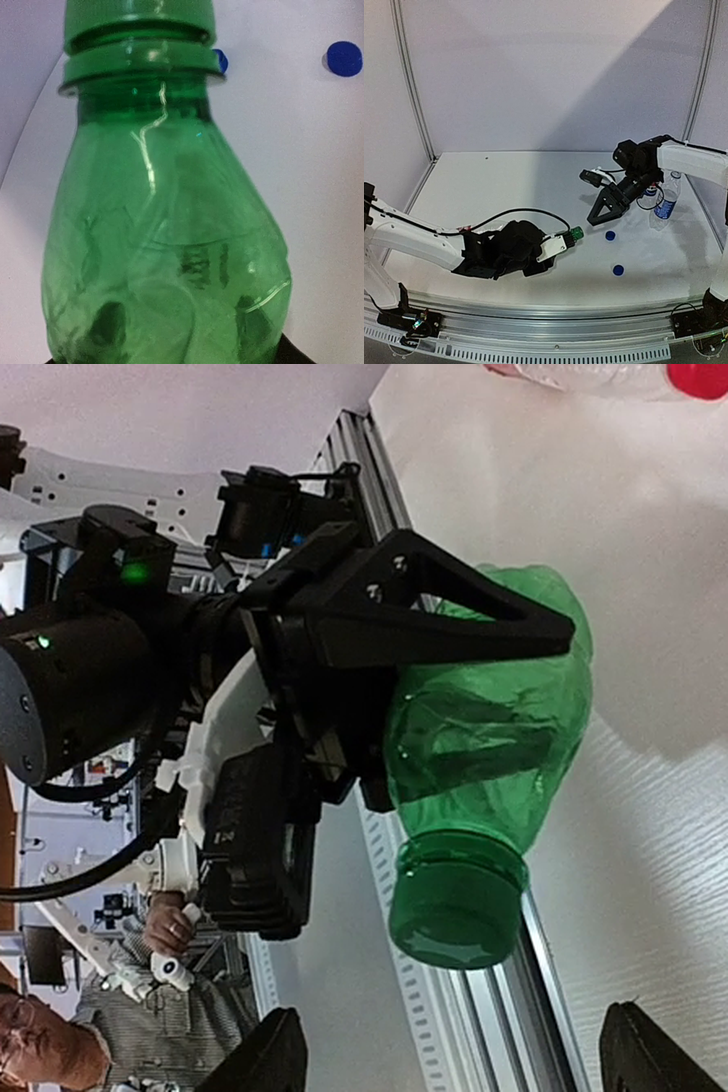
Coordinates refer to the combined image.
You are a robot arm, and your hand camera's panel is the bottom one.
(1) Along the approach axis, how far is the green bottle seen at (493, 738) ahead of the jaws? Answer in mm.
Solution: Approximately 75 mm
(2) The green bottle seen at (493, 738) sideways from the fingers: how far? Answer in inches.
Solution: Right 0.5 in
